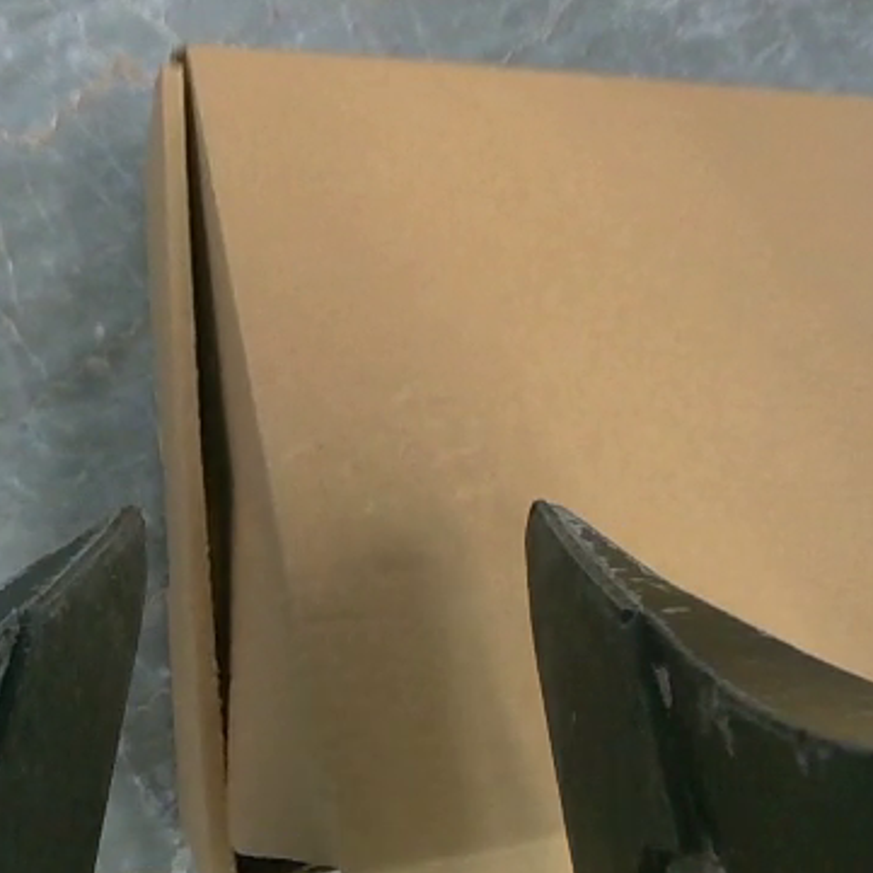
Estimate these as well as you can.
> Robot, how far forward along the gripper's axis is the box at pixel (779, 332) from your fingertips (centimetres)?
7 centimetres
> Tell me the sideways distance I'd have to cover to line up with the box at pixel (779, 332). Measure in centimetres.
Right: 10 centimetres
